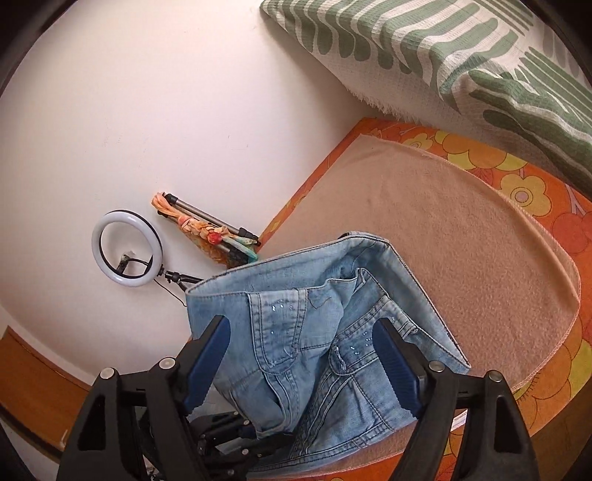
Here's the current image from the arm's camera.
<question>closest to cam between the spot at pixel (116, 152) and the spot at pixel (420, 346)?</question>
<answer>spot at pixel (420, 346)</answer>
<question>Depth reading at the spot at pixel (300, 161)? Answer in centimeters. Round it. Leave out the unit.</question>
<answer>58</answer>
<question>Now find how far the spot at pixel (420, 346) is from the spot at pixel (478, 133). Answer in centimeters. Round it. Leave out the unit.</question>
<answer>32</answer>
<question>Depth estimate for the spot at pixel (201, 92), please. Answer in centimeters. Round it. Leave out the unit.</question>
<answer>42</answer>
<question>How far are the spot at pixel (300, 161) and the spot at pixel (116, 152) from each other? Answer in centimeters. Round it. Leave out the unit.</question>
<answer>54</answer>
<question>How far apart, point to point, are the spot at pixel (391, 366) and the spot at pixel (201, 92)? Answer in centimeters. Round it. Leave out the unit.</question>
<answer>63</answer>
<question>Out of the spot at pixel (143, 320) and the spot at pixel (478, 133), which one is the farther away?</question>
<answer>spot at pixel (143, 320)</answer>
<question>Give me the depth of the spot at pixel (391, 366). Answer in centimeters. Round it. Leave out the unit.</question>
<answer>9</answer>
